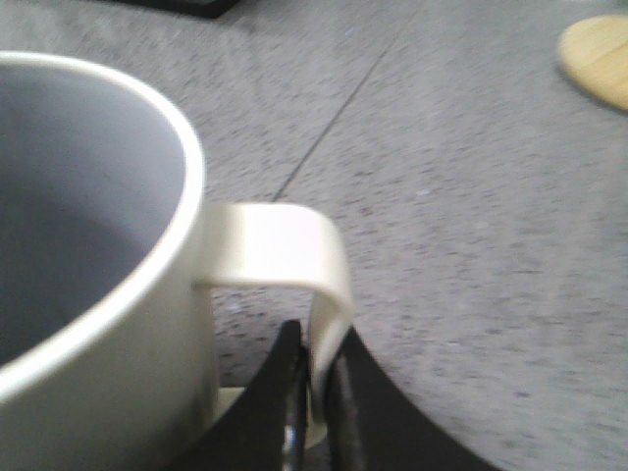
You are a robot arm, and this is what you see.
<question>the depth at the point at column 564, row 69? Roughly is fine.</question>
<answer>Roughly 0.33 m from the viewpoint.</answer>
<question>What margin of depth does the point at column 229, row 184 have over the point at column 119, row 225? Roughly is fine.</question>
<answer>by 0.12 m</answer>
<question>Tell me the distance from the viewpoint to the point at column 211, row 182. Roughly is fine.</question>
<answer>Somewhere near 0.24 m.</answer>
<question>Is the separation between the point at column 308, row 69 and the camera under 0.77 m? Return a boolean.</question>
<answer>True</answer>
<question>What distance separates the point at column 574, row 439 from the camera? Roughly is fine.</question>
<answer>Close to 0.15 m.</answer>
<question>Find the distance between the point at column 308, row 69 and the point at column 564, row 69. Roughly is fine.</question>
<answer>Best guess: 0.17 m.</answer>
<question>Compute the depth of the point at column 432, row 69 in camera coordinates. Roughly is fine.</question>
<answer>The depth is 0.33 m.</answer>
